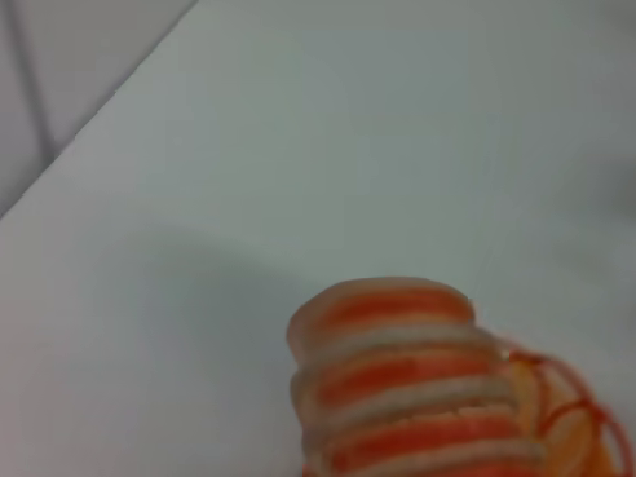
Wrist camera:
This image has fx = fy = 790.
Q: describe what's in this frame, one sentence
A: A blurry close-up of a ridged, red-orange and pale banded object at the bottom, with an orange item crossed by red cord-like lines beside it, against a plain pale grey surface.
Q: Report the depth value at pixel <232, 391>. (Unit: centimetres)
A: 36.7 centimeters
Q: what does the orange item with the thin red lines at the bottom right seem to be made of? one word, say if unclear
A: Unclear
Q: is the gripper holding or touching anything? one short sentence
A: I can't tell, because no gripper fingers can be clearly made out and no grip is visible.
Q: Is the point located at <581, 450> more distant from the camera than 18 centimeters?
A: yes
